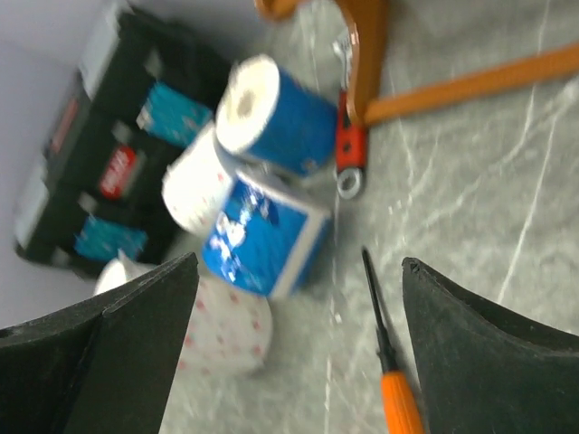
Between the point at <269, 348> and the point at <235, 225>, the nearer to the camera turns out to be the point at <235, 225>.
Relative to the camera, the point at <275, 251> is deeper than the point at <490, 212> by 6.8cm.
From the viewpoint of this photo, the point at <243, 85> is 44.8cm away.
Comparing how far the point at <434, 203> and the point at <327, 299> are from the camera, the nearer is the point at <434, 203>.
